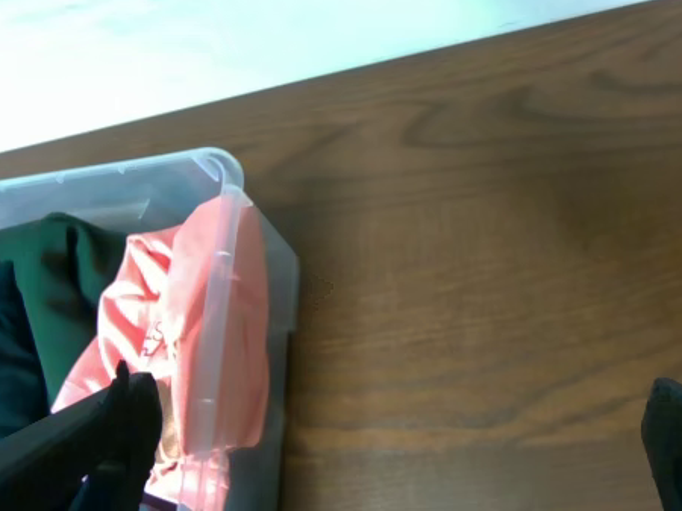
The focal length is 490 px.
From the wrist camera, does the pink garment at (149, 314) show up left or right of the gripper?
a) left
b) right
a

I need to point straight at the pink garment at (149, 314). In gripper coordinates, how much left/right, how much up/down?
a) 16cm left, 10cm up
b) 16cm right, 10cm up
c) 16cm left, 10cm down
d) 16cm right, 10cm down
c

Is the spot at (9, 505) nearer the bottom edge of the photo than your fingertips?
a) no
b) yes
b

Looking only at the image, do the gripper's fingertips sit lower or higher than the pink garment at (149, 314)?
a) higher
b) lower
b

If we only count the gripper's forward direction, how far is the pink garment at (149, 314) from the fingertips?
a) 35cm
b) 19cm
b

